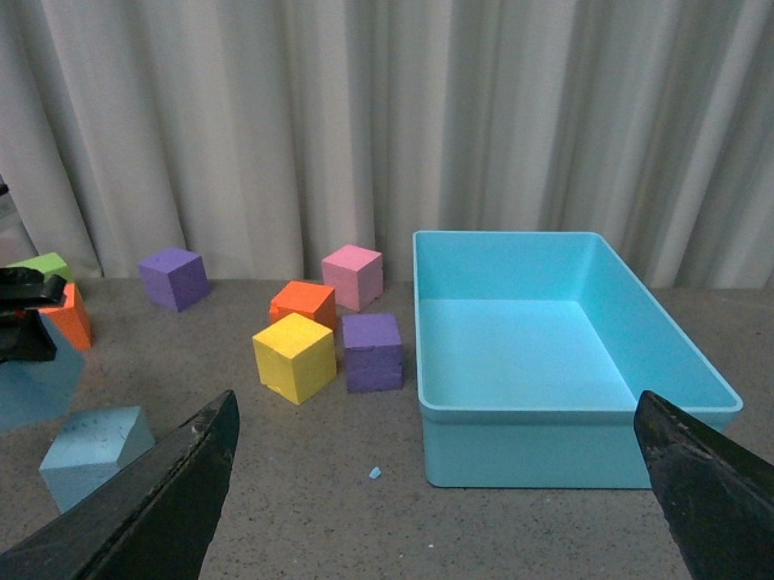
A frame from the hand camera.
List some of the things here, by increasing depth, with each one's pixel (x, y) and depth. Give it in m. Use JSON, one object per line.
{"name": "yellow cube", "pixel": [295, 358], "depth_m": 0.465}
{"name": "purple cube", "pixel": [373, 342], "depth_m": 0.483}
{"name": "orange cube", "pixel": [317, 302], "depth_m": 0.552}
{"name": "orange cube", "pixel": [71, 318], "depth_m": 0.556}
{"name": "light blue plastic bin", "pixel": [537, 353], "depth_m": 0.561}
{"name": "gray curtain", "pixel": [260, 139], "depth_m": 0.628}
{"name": "pink cube", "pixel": [356, 274], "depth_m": 0.629}
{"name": "purple cube", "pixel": [173, 278], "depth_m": 0.632}

